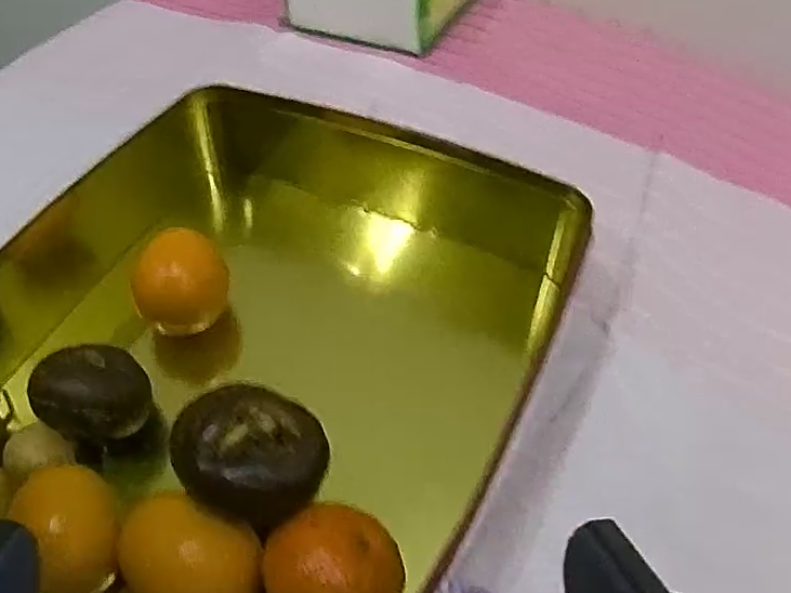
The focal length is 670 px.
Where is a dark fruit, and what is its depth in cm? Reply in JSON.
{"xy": [249, 451], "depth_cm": 16.4}
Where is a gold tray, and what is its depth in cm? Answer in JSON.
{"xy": [405, 271], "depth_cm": 25.8}
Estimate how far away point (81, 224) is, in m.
0.245
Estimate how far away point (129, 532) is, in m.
0.173
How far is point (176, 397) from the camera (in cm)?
23.1
